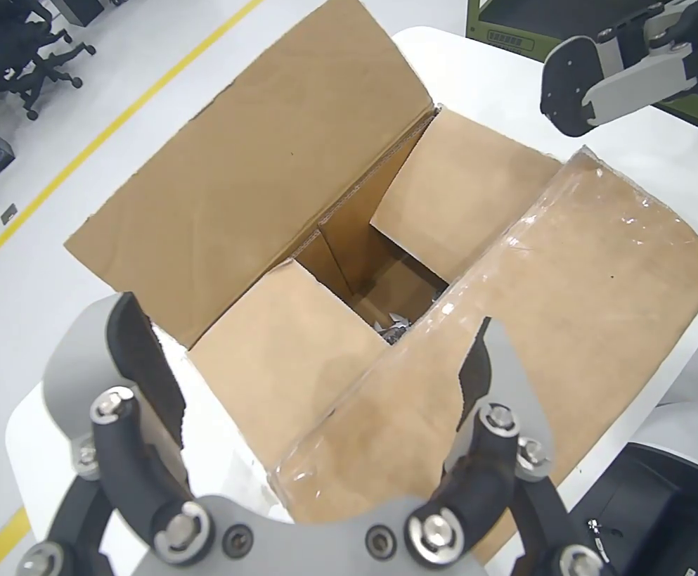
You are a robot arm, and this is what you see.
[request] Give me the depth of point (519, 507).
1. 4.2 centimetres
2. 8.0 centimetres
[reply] 2.
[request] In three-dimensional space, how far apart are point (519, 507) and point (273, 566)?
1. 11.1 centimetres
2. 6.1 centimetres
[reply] 2.
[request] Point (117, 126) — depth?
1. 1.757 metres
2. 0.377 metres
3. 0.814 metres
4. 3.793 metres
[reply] 1.
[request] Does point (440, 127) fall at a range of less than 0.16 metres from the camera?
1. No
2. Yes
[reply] 1.
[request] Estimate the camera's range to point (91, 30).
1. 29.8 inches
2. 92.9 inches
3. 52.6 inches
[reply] 2.
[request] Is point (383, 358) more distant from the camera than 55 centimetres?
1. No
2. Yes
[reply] 1.
